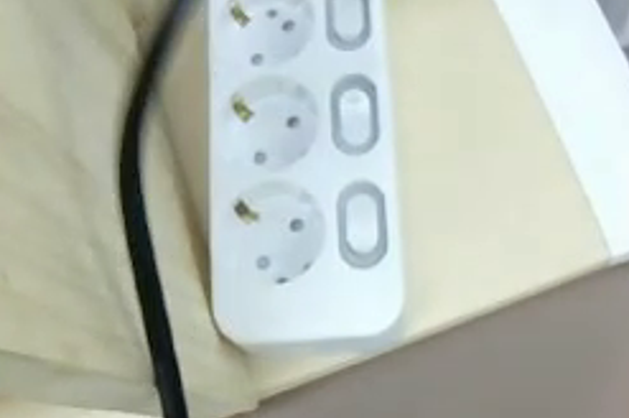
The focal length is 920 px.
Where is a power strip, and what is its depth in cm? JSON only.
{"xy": [304, 156], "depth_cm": 33.9}
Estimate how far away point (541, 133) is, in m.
0.366
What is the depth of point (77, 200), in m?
0.224
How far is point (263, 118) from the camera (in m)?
0.352
